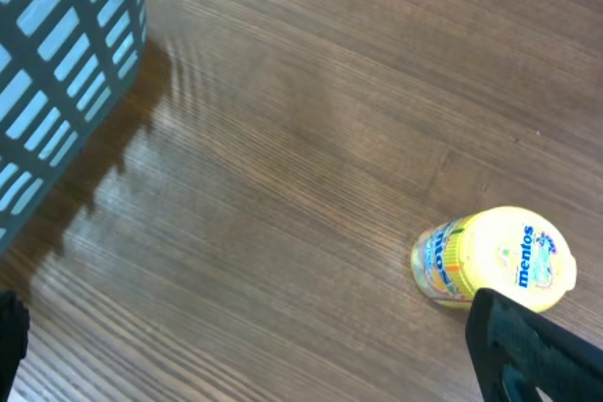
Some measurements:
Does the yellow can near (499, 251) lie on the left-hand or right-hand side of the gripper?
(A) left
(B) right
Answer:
(B)
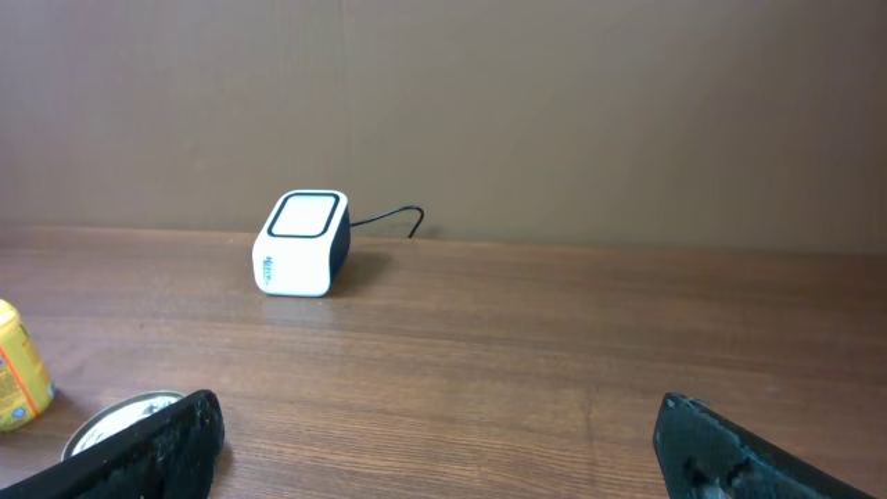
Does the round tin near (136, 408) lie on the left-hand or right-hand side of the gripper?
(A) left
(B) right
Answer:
(A)
